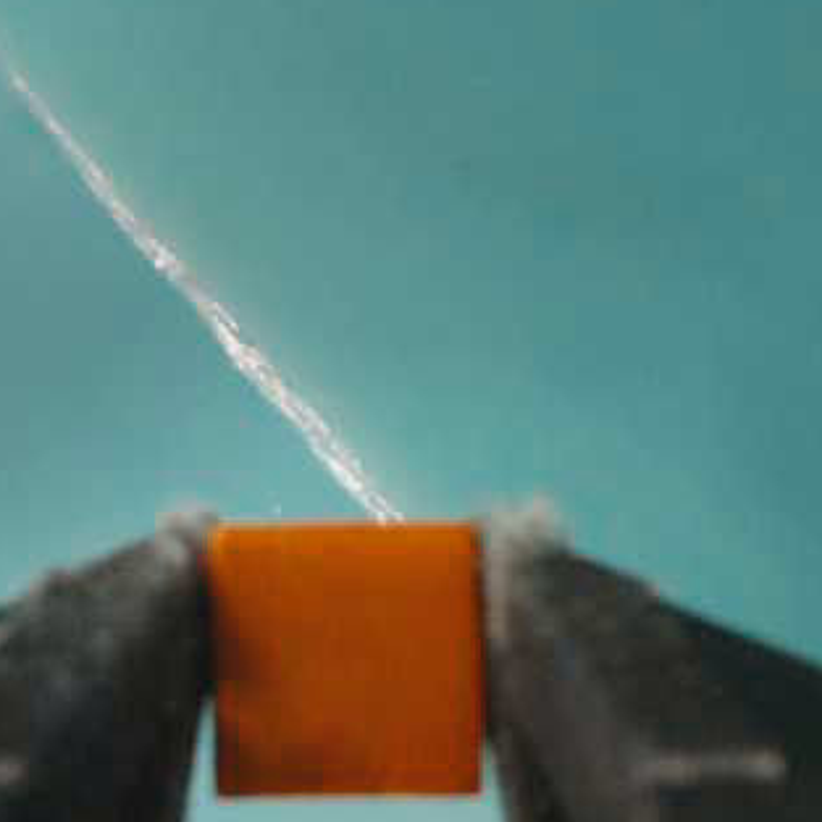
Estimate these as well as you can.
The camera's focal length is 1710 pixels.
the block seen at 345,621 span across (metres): 0.024
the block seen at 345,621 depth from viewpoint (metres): 0.150
